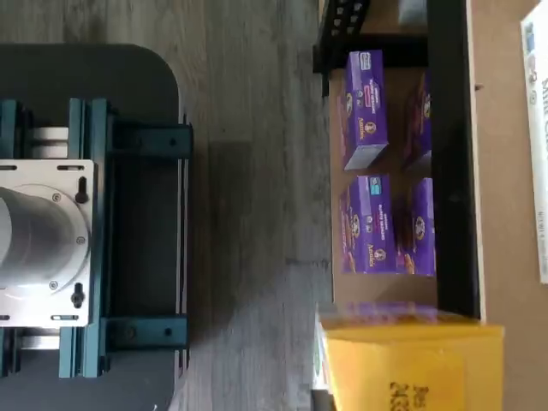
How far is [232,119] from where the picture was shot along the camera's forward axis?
1056 millimetres

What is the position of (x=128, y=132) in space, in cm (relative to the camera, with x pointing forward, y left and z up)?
(66.1, 19.6, 10.5)

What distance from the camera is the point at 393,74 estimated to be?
100.2 centimetres

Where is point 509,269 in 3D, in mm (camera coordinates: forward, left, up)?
(274, -120, -29)

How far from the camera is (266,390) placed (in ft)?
3.25

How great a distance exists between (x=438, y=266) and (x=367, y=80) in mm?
489

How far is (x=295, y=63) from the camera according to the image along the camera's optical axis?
107.4 cm

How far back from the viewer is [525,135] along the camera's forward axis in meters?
0.28

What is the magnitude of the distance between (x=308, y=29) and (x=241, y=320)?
2.012 feet

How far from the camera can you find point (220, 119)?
1.05m

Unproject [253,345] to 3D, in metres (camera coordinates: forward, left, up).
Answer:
(0.999, 0.053, -0.252)

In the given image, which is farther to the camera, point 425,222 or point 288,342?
point 288,342

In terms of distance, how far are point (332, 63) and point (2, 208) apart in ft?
2.18

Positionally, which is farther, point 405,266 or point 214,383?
point 214,383

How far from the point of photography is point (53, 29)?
1.07 meters

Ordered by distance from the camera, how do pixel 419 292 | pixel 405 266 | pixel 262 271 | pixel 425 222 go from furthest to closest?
pixel 262 271
pixel 419 292
pixel 405 266
pixel 425 222

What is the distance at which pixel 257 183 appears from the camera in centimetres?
104.0

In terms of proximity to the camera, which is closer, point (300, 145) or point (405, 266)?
point (405, 266)

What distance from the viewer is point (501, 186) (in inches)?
10.99

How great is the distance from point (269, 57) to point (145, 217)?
1.752 ft

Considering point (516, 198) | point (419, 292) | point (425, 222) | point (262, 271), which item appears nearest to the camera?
point (516, 198)

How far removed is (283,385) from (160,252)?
449 millimetres

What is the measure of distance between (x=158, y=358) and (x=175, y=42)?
26.88 inches
